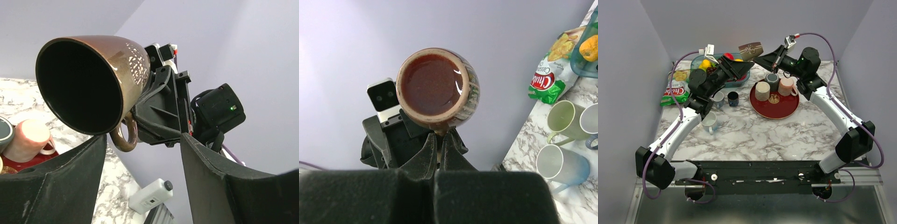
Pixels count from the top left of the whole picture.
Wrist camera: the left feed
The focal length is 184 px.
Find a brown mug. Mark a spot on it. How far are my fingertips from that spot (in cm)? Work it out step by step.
Where the fingertips would meet: pixel (142, 137), depth ≈ 14.9 cm
Brown mug: pixel (79, 84), depth ≈ 14.8 cm
Forward = object depth - fingertip depth = 14.8 - 14.9 = -0.1 cm
Right of the fingertips ≈ -5.1 cm
Down from the fingertips ≈ -4.3 cm
Straight-line distance = √(forward² + right² + down²) = √((-0.1)² + (-5.1)² + (-4.3)²) = 6.7 cm
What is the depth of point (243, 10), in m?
0.65
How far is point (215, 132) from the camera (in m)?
0.32
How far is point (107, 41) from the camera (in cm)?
11.8
